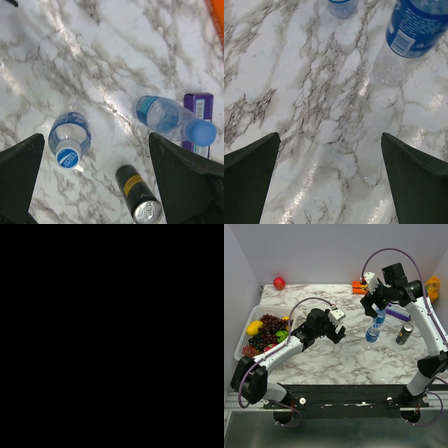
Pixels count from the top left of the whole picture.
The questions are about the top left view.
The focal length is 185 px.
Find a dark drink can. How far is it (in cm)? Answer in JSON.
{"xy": [138, 199], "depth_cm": 32.7}
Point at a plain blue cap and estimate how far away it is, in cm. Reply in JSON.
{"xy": [201, 133], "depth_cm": 22.5}
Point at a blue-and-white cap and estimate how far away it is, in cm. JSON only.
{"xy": [68, 157], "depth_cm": 21.9}
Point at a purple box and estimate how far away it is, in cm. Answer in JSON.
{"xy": [198, 107], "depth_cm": 41.2}
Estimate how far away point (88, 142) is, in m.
0.267
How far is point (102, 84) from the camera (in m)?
0.415
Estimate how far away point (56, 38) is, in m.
0.386
